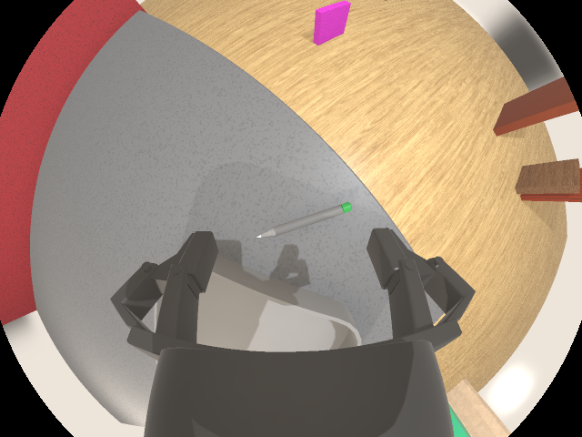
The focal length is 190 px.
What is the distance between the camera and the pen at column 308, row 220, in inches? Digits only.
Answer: 7
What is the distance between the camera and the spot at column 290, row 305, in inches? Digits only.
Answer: 6
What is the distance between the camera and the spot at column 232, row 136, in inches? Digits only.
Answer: 7
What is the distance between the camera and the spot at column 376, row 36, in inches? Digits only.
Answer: 37
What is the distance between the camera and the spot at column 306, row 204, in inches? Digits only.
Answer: 7
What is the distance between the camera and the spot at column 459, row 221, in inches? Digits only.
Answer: 40
